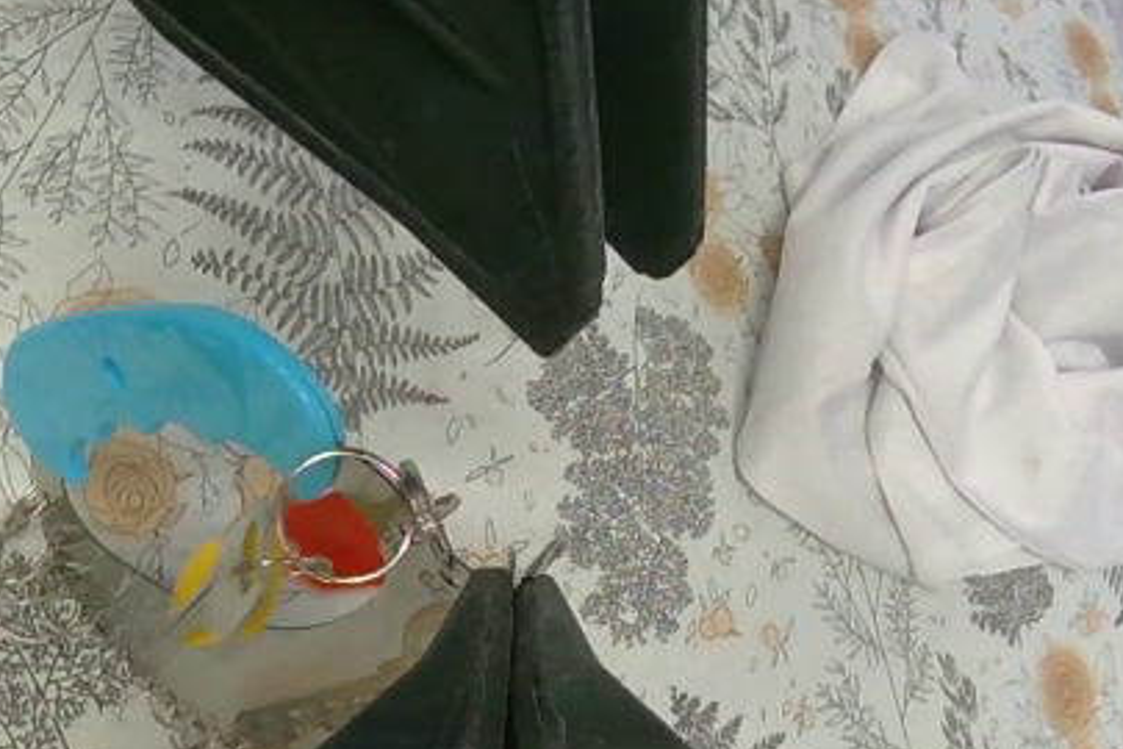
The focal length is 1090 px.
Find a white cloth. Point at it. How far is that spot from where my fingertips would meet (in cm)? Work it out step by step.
Where the fingertips would meet: pixel (515, 603), depth ≈ 14.9 cm
White cloth: pixel (982, 386), depth ≈ 47.6 cm
Ahead = object depth − fingertip depth = 47.6 − 14.9 = 32.7 cm
Right of the fingertips ≈ 20.4 cm
Down from the fingertips ≈ -5.4 cm
Total distance = √(ahead² + right² + down²) = √(32.7² + 20.4² + (-5.4)²) = 38.9 cm
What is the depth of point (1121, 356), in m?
0.491
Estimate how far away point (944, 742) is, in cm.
44.1
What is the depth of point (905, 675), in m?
0.440
